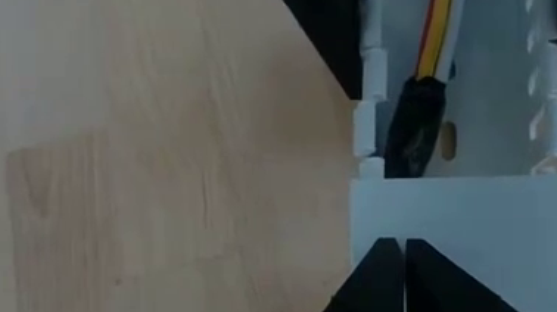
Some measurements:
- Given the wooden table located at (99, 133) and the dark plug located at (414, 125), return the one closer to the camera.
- Pretty sure it's the dark plug.
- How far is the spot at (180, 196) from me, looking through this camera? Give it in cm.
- 17.9 cm or so.
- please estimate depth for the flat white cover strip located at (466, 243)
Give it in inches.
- About 3.9 in.
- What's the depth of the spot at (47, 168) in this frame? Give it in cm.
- Depth: 19.8 cm.
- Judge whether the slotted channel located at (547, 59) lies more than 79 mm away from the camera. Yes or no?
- Yes.
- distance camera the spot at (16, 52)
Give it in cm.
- Looks like 21.5 cm.
